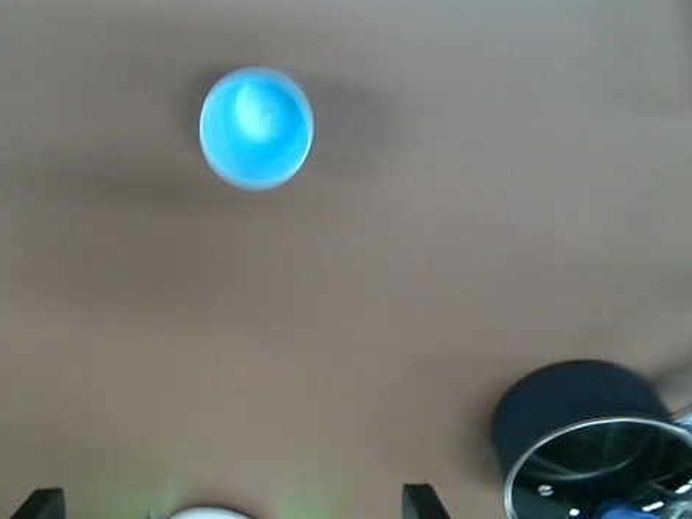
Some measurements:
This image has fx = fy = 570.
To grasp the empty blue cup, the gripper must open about 8.5 cm.
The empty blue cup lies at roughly 44.9 cm from the camera.
